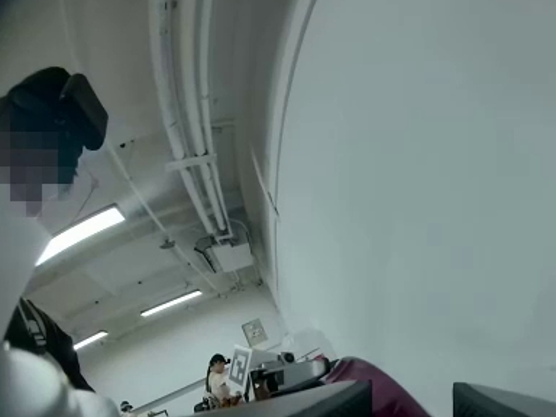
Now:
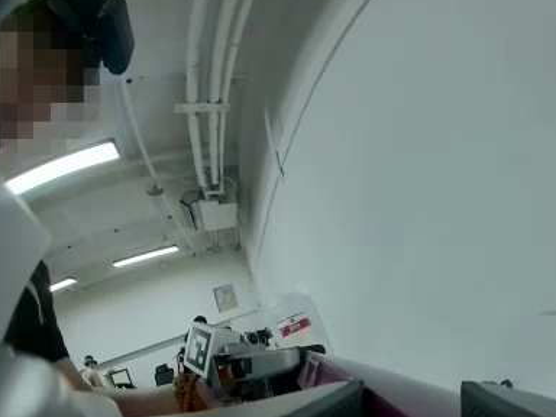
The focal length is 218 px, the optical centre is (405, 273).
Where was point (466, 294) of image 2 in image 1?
[460, 341]
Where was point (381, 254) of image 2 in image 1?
[369, 293]
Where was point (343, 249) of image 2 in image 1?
[338, 288]
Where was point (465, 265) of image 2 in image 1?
[452, 308]
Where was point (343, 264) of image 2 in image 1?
[341, 302]
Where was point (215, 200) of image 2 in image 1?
[227, 243]
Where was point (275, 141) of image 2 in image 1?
[266, 182]
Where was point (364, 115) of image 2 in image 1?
[324, 145]
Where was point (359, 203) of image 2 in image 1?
[340, 240]
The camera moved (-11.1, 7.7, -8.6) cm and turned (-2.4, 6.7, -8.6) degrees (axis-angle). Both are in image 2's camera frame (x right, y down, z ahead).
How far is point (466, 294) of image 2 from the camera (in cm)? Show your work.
Same point in image 1: (460, 341)
Lens distortion: small
Without the rotation = (460, 341) rotated by (2.4, -6.7, 8.6) degrees = (423, 335)
Parallax in x = 423 - 466 = -43 px
Pixels from centre = 423 - 405 = 18 px
Depth = (focal length * move right - pixels from centre * move ahead) / parallax = (218 * (-11.1) - 18 * (-8.6)) / (-43) = (-2419.8 - (-154.8)) / (-43) = -2265 / (-43) = 52.7 cm
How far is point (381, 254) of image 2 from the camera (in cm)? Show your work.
Same point in image 1: (369, 293)
Lens distortion: small
Without the rotation = (369, 293) rotated by (2.4, -6.7, 8.6) degrees = (340, 277)
Parallax in x = 340 - 381 = -41 px
Pixels from centre = 340 - 405 = -65 px
Depth = (focal length * move right - pixels from centre * move ahead) / parallax = (218 * (-11.1) - (-65) * (-8.6)) / (-41) = (-2419.8 - 559) / (-41) = -2978.8 / (-41) = 72.7 cm
